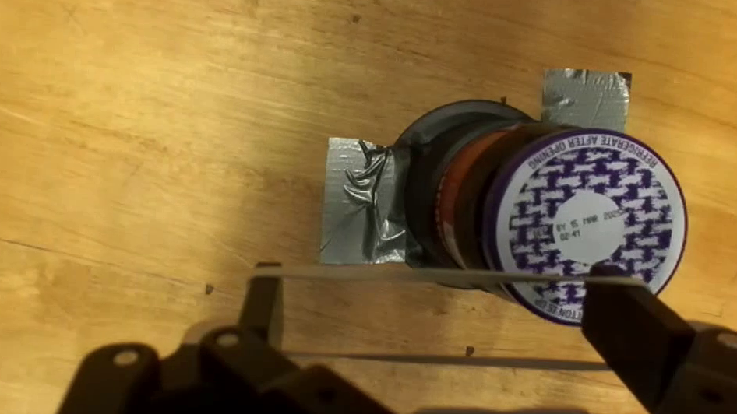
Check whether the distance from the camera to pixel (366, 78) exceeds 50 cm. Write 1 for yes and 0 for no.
0

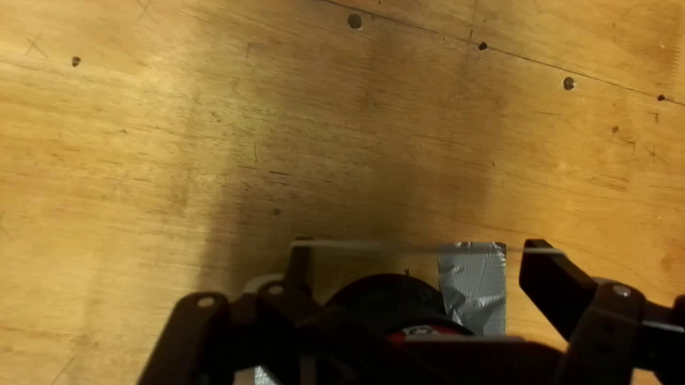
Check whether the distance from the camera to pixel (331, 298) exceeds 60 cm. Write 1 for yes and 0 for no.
0

